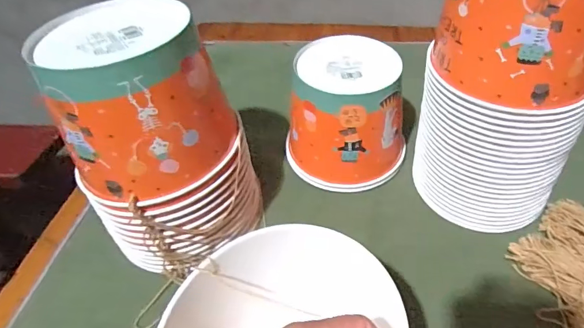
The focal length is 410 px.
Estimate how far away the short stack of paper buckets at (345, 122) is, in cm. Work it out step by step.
Edge pixels: (345, 34), (345, 192)
True span ≈ 20.7 cm
Apparent span = 192 - 34 = 158 px
Distance from the camera = focal length × true span / apparent span = 410 × 20.7 / 158 = 53.7 cm
